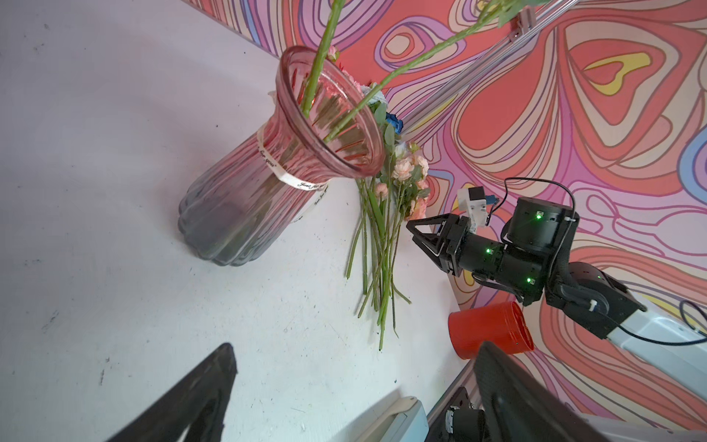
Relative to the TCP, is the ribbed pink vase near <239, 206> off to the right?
No

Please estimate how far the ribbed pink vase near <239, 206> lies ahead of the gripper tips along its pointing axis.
13.7 centimetres

